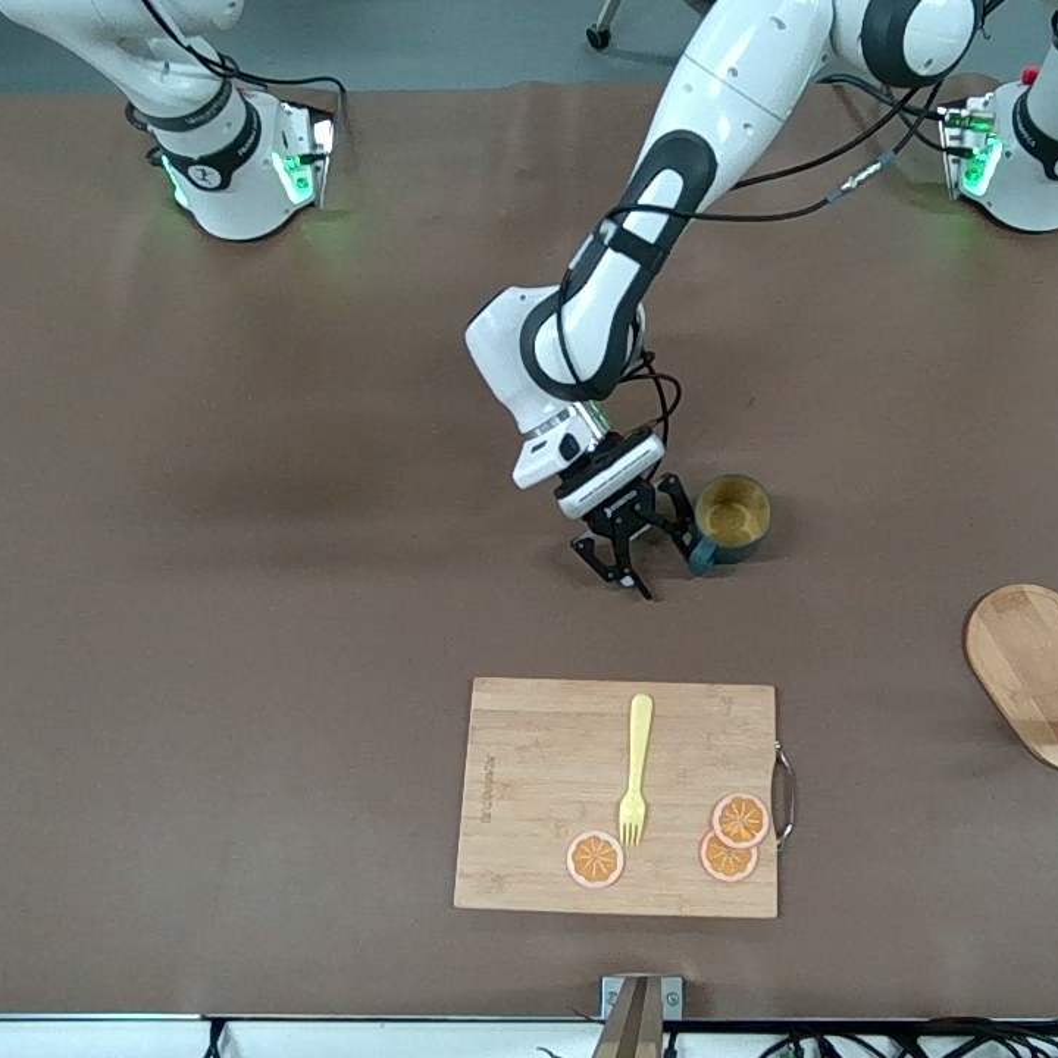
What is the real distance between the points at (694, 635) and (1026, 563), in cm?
39.3
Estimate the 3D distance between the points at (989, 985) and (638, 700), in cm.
44.7
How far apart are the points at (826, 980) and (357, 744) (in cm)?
54.6
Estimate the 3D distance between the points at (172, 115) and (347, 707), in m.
0.699
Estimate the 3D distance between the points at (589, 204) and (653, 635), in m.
0.592
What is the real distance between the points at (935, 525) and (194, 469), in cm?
89.0
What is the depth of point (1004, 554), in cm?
111.9
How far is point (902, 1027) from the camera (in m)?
0.954
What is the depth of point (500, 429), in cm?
118.9
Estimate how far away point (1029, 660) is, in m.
1.065
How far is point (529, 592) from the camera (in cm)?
111.6
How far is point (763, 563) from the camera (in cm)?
112.2
